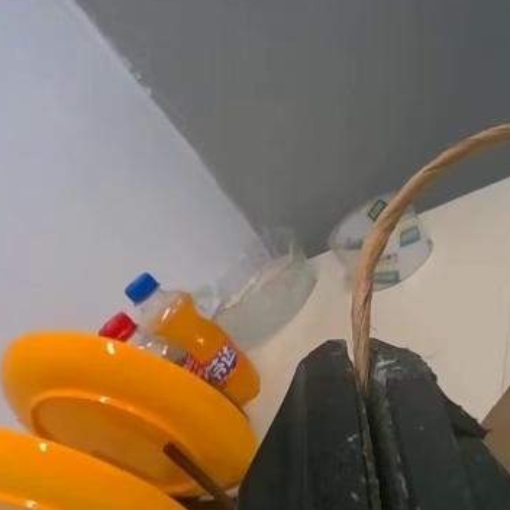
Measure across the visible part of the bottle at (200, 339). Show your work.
Real size ≈ 15.7 cm
Opposite edges: (129, 285), (259, 384)
Size in pixels = √((259 - 129)² + (384 - 285)²) = 163 px
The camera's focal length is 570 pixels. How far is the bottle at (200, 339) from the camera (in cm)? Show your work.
Distance = focal length × real size / size in pixels = 570 × 15.7 / 163 = 54.9 cm
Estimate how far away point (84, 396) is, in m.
0.346
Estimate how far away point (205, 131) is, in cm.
78.1
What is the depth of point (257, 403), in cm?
54.8
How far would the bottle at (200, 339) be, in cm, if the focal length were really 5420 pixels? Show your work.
Distance = focal length × real size / size in pixels = 5420 × 15.7 / 163 = 522.0 cm
